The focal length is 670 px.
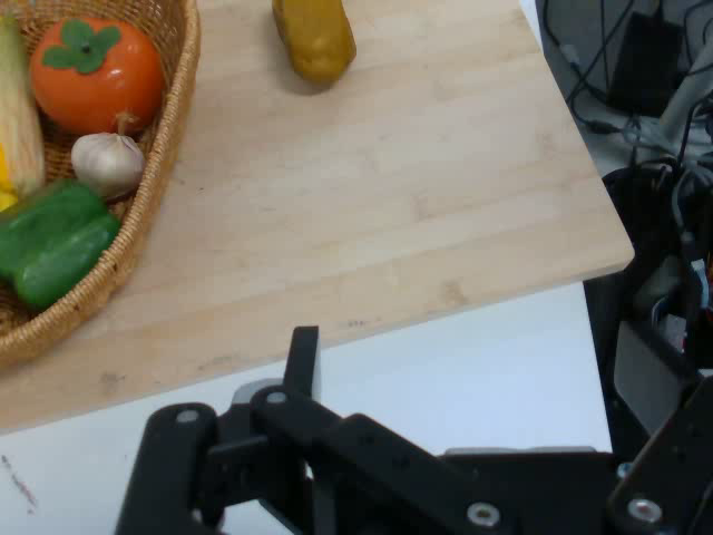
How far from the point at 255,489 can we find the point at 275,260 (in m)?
0.352

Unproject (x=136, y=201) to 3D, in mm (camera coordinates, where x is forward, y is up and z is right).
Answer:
(419, 41, -137)

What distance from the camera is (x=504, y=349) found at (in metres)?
0.447

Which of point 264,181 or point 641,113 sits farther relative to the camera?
point 641,113

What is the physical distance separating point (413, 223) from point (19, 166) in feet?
0.902

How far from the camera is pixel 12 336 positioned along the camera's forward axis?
0.390m

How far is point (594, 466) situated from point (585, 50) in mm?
1285

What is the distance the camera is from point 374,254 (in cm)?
48.1

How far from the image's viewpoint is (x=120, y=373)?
0.444m

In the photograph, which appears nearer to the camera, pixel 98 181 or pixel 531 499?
pixel 531 499

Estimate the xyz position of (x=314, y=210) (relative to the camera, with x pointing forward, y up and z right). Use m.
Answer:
(0.497, 0.042, -0.031)

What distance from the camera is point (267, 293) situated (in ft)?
1.540

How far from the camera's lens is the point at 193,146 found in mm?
521

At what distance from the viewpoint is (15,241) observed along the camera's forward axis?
40.7 centimetres

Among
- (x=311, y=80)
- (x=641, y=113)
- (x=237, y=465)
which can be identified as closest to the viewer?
(x=237, y=465)

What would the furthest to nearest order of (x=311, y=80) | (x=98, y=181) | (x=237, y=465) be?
(x=311, y=80), (x=98, y=181), (x=237, y=465)

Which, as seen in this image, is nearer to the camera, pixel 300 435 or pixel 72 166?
pixel 300 435

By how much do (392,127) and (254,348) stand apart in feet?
0.668

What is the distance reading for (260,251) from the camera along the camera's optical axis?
48.3 centimetres

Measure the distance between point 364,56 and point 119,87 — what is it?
0.645 feet

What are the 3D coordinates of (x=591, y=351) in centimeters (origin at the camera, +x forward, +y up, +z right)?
(44.7, -5.6, 15.4)

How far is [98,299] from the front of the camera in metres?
0.429

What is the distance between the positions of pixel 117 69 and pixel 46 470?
0.874 ft
